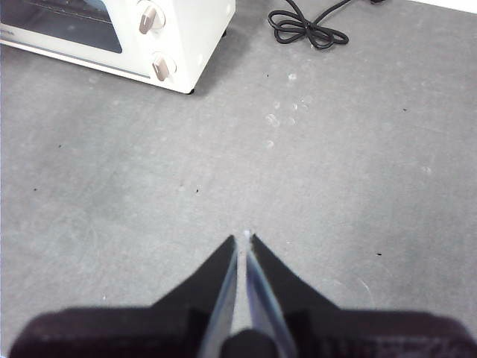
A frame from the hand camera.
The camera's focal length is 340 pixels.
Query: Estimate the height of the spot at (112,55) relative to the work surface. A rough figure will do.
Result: 6 cm
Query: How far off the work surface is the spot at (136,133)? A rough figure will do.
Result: 0 cm
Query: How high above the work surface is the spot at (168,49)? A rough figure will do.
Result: 11 cm
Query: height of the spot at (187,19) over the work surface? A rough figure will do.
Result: 14 cm
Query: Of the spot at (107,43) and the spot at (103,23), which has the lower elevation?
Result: The spot at (107,43)
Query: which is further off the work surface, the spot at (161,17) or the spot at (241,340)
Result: The spot at (241,340)
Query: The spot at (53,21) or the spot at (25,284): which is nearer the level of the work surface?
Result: The spot at (25,284)
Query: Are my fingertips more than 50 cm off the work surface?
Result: No
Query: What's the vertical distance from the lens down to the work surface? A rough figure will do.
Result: 41 cm
